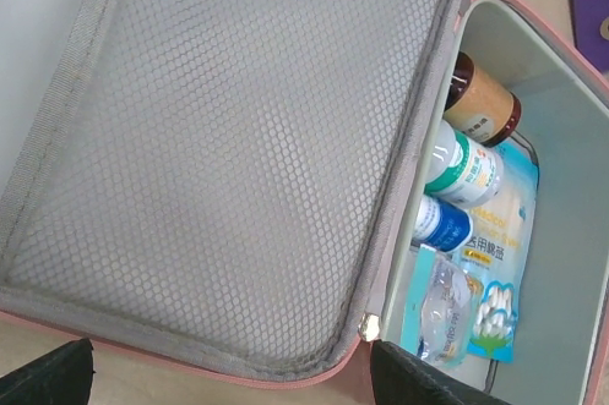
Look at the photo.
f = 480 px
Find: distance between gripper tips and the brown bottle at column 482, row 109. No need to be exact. 27 centimetres in a straight line.
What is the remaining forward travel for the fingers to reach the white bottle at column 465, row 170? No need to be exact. 17 centimetres in the pointing direction.
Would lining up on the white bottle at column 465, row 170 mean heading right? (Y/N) Y
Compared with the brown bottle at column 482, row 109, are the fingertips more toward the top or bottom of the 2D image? The fingertips are nearer the bottom of the 2D image than the brown bottle at column 482, row 109.
